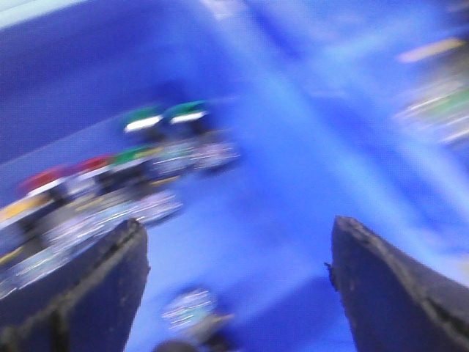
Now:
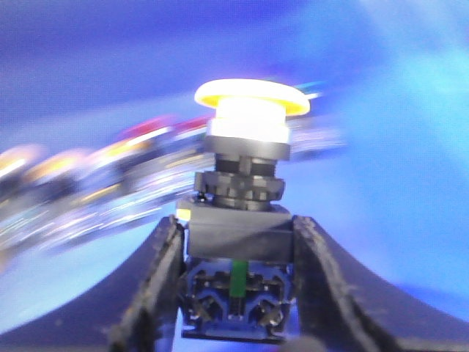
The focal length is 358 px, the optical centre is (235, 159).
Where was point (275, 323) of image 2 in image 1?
out of view
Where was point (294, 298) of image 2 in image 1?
out of view
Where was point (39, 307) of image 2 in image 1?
out of view
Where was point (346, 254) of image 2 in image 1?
on the gripper
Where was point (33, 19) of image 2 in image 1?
out of view
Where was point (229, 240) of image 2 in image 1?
out of view
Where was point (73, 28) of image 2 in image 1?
out of view
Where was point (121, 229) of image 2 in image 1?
hidden
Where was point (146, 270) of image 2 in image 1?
on the gripper
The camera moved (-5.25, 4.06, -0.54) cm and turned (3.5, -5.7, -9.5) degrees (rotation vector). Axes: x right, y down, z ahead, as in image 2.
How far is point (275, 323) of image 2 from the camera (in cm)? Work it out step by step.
Match in image 1: out of view, so can't triangulate
Depth by eye ≈ 10.6 cm
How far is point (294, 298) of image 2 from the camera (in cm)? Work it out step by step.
Match in image 1: out of view, so can't triangulate
Depth by eye ≈ 10.9 cm
